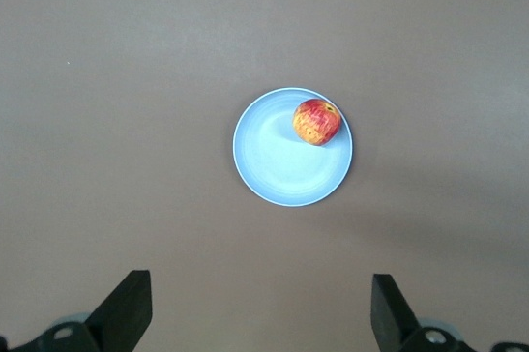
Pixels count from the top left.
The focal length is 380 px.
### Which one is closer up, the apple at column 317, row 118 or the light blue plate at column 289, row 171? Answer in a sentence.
The apple is the nearer one.

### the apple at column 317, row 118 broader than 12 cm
No

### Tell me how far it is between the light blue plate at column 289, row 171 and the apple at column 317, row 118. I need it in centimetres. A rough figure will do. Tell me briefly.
13 cm

